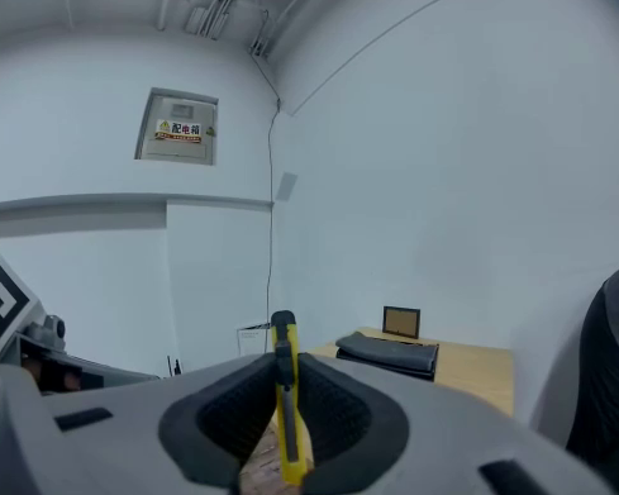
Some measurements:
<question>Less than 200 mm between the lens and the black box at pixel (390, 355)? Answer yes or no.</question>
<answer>No.</answer>
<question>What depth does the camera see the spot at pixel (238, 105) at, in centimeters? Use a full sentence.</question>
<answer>In camera coordinates, the spot at pixel (238, 105) has a depth of 115.9 cm.</answer>
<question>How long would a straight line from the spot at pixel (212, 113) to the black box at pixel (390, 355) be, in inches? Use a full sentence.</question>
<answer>The distance of the spot at pixel (212, 113) from the black box at pixel (390, 355) is about 63.3 in.</answer>
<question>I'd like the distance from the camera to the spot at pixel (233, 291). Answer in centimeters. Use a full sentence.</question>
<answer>Looking through the camera, the spot at pixel (233, 291) is about 105.4 cm away.</answer>
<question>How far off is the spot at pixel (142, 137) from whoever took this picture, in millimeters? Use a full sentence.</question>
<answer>From the viewpoint of this photo, the spot at pixel (142, 137) is 777 mm away.</answer>
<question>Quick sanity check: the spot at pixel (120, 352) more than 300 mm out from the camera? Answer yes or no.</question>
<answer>Yes.</answer>
